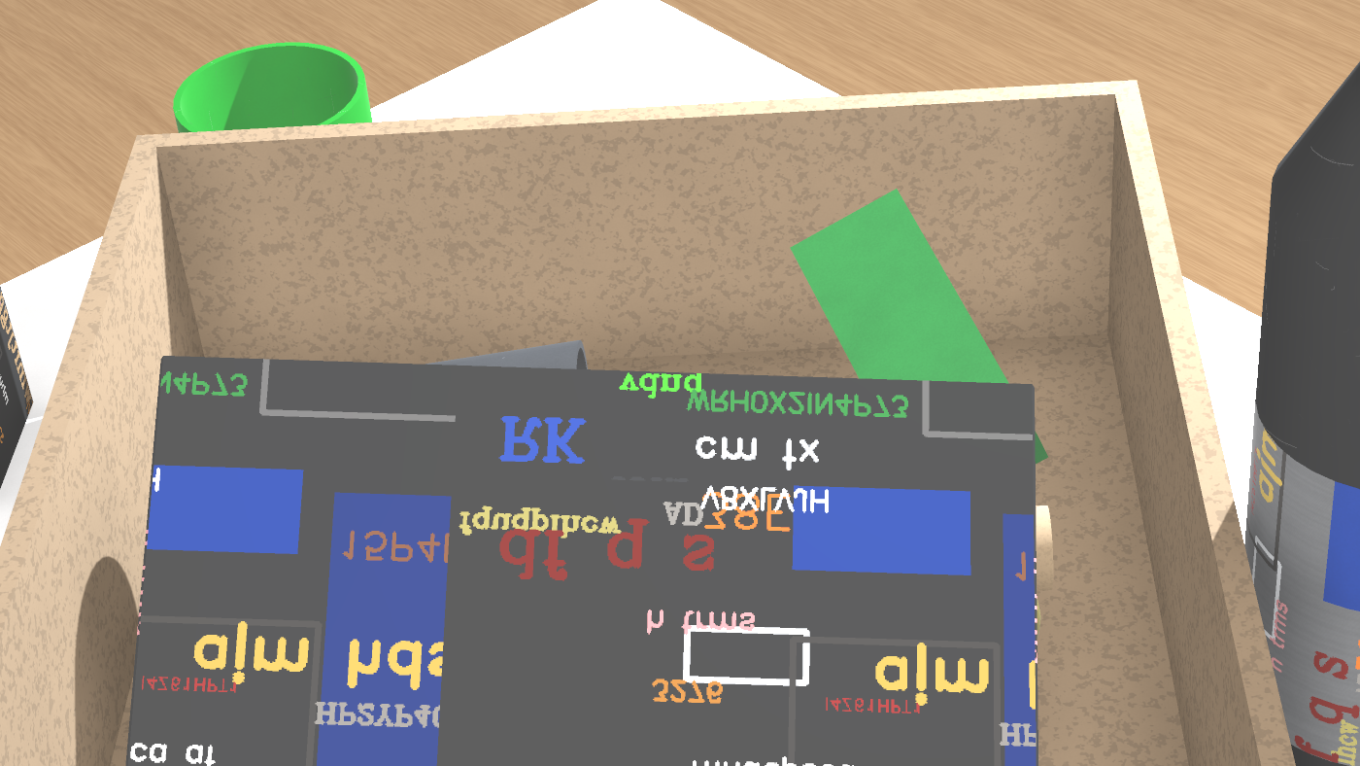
Q1. Of the two, point [926, 475] and point [958, 373], which one is farther back?
A1. Point [958, 373]

Q2. How far is it from point [561, 95] over to point [898, 82] in centimetres? No need to be exact.
A2. 153 centimetres

Q3. How far away from the viewer does point [1359, 609] sit in centimetres? No need to be exact.
A3. 81 centimetres

Q4. Length of the straight line joining point [1319, 365] and point [1359, 609] in centimetres? No need to be exact.
A4. 9 centimetres

Q5. Find the distance between point [1319, 365] and the camera. Use centimetres. No need to be exact.
A5. 77 centimetres

Q6. Report the point-to-point distance between point [958, 373] and point [128, 666]. Use centimetres. No need to be exact.
A6. 32 centimetres

Q7. the camera and point [128, 666] more than 200 centimetres apart?
A7. Nope

Q8. Can you tell me whether point [561, 95] or point [898, 82] is closer to the camera?
A8. Point [561, 95]

